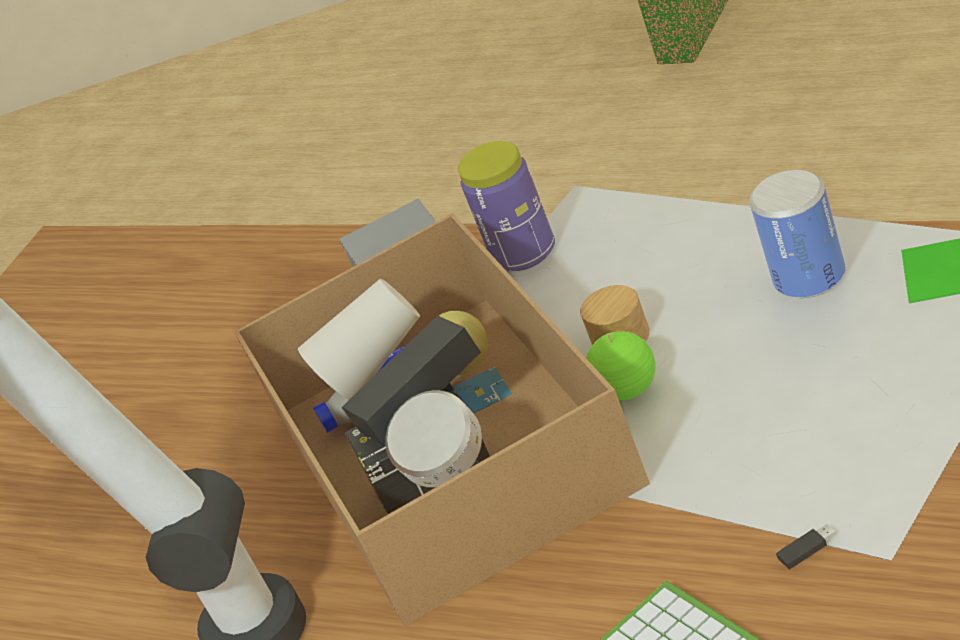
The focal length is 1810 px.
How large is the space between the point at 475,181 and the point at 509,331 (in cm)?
16.4

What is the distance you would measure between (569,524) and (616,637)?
16.0 centimetres

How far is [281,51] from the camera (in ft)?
13.745

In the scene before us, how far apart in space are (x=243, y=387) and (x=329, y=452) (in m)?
0.189

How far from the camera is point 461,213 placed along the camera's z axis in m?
3.418

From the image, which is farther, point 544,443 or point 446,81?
point 446,81

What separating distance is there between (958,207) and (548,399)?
4.522 feet

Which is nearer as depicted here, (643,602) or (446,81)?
(643,602)

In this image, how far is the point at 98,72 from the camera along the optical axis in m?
4.364

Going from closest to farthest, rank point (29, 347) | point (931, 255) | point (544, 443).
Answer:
point (29, 347) → point (544, 443) → point (931, 255)

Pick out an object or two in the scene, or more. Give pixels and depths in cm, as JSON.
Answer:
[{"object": "jar", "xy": [506, 205], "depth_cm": 193.1}, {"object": "cylinder", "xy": [614, 313], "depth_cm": 180.3}]

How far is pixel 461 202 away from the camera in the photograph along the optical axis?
344.7 cm

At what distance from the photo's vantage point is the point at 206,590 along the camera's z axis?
158.9 cm

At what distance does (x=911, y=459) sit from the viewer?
5.193 feet

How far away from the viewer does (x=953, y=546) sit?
1.494 meters

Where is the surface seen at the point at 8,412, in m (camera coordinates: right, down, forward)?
(-0.550, 0.108, 2.108)

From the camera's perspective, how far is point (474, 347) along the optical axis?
172.3cm

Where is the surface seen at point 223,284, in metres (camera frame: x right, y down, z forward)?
(-0.308, -0.043, 2.169)
